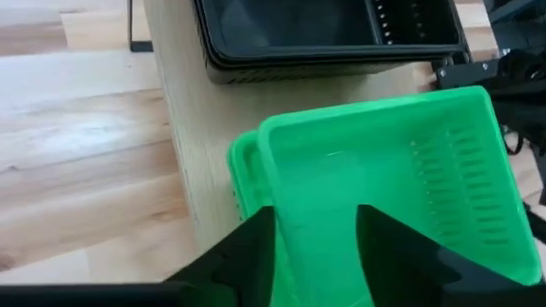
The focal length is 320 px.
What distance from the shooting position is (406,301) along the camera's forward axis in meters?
0.069

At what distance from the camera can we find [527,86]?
34.7cm

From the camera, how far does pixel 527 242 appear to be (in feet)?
0.567

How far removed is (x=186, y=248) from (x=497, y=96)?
0.393 metres

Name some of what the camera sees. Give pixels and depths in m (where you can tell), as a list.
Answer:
- pale shelf board [188, 112]: 0.190 m
- black basket [323, 22]: 0.227 m
- bright green basket [403, 192]

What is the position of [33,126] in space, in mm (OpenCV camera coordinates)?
(-207, -23, 287)

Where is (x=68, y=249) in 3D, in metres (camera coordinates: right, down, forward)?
(-0.174, 0.082, 0.278)

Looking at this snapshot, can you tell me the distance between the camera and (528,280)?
0.169 m

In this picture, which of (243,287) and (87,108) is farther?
(87,108)

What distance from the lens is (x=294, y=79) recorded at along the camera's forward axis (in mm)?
220

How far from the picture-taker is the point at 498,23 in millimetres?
1643

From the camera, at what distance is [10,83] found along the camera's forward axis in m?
0.287

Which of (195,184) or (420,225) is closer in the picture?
(195,184)

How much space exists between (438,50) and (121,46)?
0.289 meters

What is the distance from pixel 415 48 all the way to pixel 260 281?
166 millimetres

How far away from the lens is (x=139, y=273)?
295 mm

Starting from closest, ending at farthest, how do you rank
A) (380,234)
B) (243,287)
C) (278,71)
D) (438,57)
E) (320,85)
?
(243,287) → (380,234) → (278,71) → (438,57) → (320,85)

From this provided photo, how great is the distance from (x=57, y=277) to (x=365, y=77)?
29.8 centimetres
